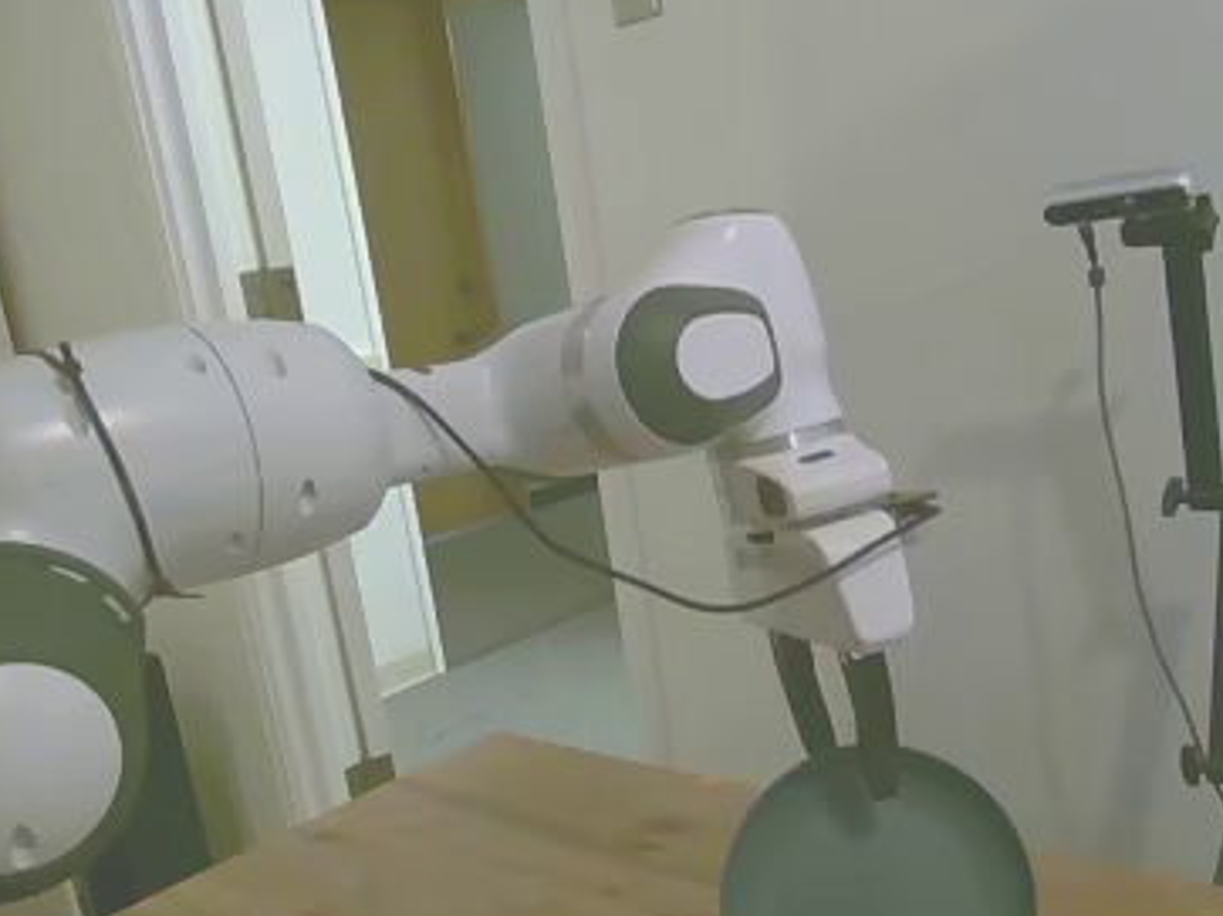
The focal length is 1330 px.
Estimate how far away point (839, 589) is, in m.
0.717
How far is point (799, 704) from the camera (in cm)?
86.3
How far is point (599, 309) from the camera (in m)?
0.705
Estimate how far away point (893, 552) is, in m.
0.723
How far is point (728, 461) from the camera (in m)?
0.772
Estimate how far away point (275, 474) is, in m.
0.527
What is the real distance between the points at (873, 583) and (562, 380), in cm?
20.0
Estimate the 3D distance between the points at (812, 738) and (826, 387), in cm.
23.4
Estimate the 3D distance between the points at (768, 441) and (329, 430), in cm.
28.9
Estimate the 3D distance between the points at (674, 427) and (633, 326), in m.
0.056
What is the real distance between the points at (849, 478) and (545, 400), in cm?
17.2
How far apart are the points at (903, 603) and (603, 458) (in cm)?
18.4
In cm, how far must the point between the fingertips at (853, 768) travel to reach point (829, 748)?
4.0
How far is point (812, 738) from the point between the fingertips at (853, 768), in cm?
4.3
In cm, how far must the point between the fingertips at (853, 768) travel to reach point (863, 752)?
5.5
